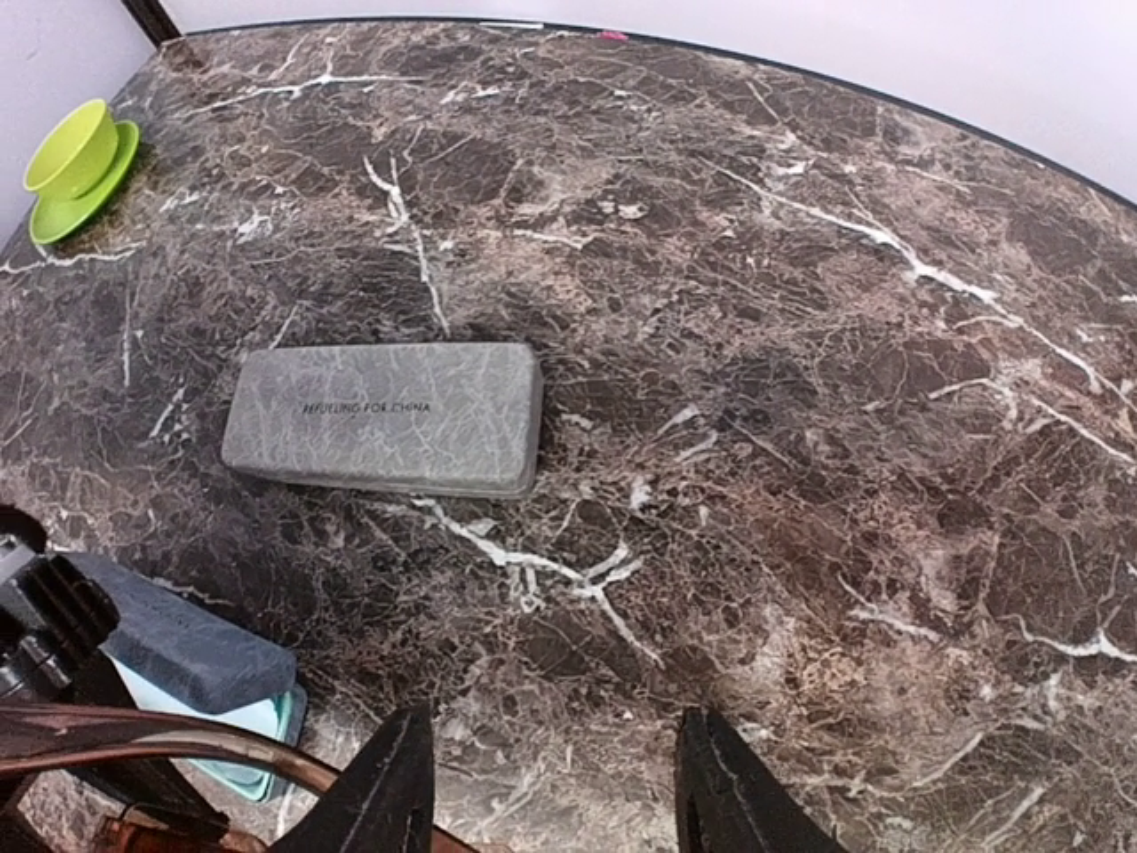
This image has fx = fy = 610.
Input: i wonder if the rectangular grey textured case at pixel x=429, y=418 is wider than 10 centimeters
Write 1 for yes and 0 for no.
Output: 0
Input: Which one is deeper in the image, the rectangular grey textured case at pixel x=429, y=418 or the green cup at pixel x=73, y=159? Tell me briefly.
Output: The green cup, it's more distant.
